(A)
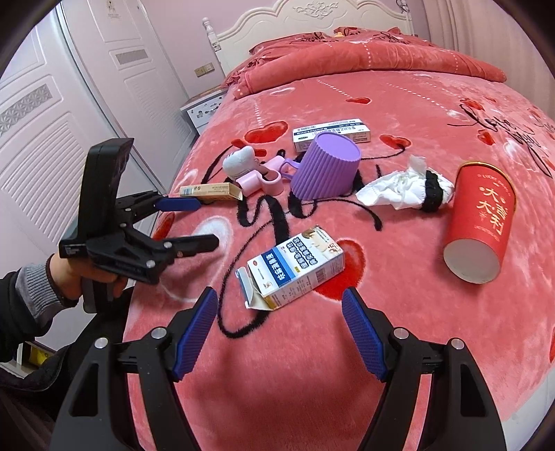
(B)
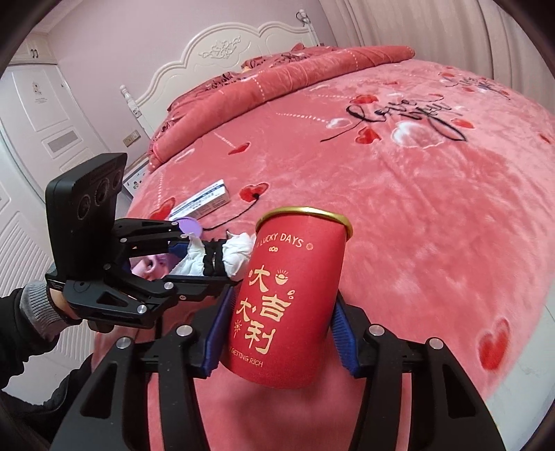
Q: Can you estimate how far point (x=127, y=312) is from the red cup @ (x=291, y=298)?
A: About 0.105 meters.
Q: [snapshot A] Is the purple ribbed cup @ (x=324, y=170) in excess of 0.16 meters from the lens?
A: yep
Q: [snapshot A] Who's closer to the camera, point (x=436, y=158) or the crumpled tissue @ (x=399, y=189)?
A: The crumpled tissue @ (x=399, y=189), it seems.
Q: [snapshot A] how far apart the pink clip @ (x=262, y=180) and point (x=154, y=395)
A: The distance is about 0.234 meters.
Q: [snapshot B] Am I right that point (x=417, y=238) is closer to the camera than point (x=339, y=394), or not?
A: nope
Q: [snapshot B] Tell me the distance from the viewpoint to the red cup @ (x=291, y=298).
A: Approximately 0.087 meters.
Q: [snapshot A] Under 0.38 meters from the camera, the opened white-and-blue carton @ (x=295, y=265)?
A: yep
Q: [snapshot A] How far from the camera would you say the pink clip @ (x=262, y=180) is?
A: Roughly 0.247 meters from the viewpoint.
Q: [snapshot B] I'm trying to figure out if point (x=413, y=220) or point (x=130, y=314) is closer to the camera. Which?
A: Point (x=130, y=314).
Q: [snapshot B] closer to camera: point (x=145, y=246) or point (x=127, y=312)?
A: Point (x=127, y=312) is closer.
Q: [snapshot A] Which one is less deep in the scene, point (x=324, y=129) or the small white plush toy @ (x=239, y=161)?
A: The small white plush toy @ (x=239, y=161).
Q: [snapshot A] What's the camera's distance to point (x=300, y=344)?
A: I'd say 0.138 meters.
